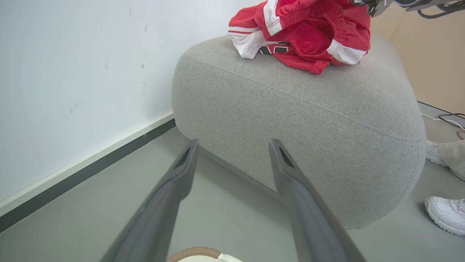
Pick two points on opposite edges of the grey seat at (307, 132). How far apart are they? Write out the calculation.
Actual size ≈ 51.5 cm
Endpoints: (181, 132), (425, 132)
Apparent size = 425 − 181 = 244 px
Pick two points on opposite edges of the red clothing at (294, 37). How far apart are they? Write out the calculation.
Actual size ≈ 27.4 cm
Endpoints: (230, 37), (370, 37)
Apparent size = 370 − 230 = 140 px
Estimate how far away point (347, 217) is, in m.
0.331
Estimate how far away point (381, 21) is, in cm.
96.9
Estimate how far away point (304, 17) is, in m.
0.293
